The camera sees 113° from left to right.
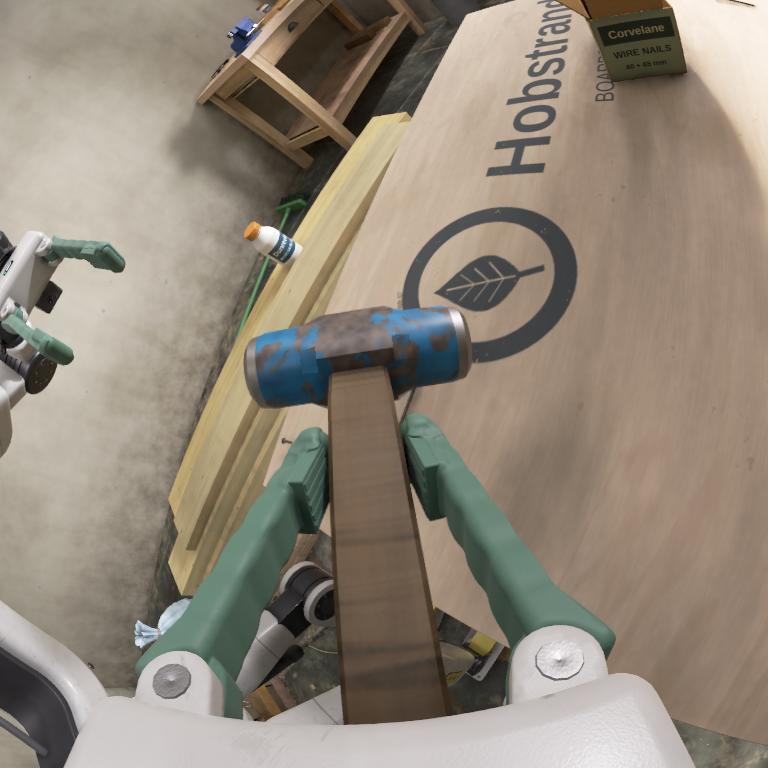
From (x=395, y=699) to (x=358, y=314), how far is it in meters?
0.176

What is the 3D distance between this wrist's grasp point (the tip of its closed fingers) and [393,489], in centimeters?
3.5

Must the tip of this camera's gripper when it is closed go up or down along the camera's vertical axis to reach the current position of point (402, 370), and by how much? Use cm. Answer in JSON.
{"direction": "up", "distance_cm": 3.9}

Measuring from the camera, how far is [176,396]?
2110 mm

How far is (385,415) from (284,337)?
0.072 meters

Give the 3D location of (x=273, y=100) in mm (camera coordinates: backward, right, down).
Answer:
(-2046, -734, -1884)

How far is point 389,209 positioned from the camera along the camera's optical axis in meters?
0.449

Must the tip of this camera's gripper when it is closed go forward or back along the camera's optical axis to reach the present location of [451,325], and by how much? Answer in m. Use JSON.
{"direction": "forward", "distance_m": 0.022}

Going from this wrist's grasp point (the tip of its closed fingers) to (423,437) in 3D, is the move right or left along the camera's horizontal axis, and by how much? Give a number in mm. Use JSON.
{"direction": "right", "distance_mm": 23}

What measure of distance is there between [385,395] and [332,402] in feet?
0.080

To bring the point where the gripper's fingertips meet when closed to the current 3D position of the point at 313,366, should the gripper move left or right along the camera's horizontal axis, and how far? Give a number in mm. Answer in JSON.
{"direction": "left", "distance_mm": 28}

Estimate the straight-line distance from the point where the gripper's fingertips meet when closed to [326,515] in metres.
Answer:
0.226

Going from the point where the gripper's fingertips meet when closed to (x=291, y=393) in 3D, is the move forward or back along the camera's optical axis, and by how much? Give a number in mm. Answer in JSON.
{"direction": "forward", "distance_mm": 25}

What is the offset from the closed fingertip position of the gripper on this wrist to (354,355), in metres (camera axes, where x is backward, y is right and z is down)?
(-0.015, -0.007, -0.046)

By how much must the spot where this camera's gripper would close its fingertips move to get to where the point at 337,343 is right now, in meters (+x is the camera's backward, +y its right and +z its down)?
(-0.017, -0.016, -0.052)

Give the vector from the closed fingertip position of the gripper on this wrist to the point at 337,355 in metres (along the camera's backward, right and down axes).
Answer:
(-0.014, -0.016, -0.046)

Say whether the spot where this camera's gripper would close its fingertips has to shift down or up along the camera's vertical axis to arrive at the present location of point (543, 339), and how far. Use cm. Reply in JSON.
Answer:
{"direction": "up", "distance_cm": 6.6}

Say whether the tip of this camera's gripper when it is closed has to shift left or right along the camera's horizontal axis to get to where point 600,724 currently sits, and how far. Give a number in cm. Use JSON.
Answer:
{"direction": "right", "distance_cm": 3.7}

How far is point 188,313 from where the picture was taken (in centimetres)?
206.3

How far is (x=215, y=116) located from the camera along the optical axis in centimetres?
182.1
